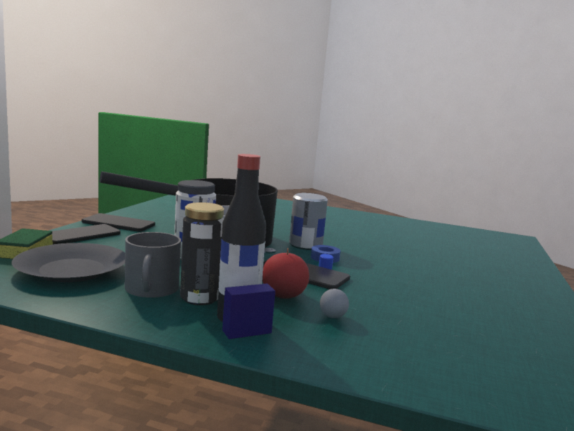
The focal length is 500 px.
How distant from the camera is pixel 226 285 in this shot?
680mm

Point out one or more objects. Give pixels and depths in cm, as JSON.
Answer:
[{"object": "cylinder", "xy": [326, 261], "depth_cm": 93.2}, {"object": "bottle", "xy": [242, 232], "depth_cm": 65.8}, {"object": "sponge", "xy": [24, 241], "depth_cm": 86.3}, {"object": "ball", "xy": [334, 303], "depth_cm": 71.6}]

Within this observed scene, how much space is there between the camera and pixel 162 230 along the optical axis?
1113mm

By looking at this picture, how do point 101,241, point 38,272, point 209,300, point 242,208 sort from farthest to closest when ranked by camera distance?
point 101,241 → point 38,272 → point 209,300 → point 242,208

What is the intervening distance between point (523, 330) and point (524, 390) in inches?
7.29

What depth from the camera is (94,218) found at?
3.713ft

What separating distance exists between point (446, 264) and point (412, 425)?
561 mm

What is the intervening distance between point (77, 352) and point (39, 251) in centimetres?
104.9

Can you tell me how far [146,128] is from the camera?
2.572 meters

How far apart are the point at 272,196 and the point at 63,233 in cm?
42.5

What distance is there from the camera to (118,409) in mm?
1475

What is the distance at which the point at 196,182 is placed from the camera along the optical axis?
0.932 m

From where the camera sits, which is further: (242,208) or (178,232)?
(178,232)

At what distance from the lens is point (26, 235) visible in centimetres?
89.5

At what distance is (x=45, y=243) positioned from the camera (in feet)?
2.998

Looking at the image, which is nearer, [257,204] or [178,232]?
[257,204]

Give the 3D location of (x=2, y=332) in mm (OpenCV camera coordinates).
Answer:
(-1055, 435, 1853)

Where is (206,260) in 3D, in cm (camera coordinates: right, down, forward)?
(-11.6, 6.5, 72.1)
